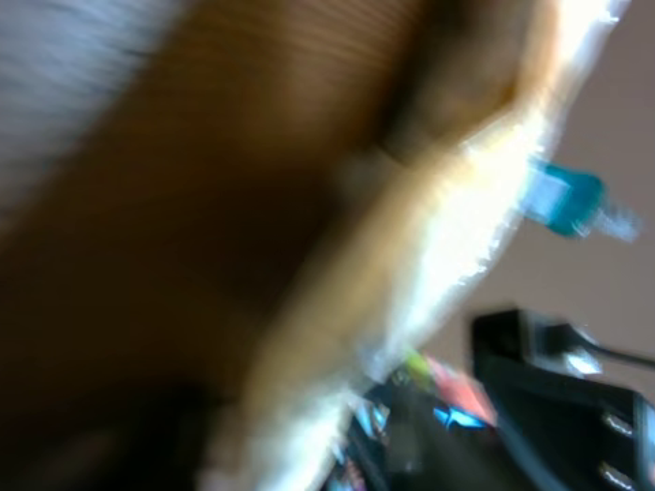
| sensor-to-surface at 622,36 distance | 0.604 meters. |
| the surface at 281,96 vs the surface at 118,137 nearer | The surface at 118,137. |
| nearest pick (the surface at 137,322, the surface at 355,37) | The surface at 137,322. |
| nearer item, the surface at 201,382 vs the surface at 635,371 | The surface at 201,382. |
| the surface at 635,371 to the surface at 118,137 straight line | 0.866 meters. |
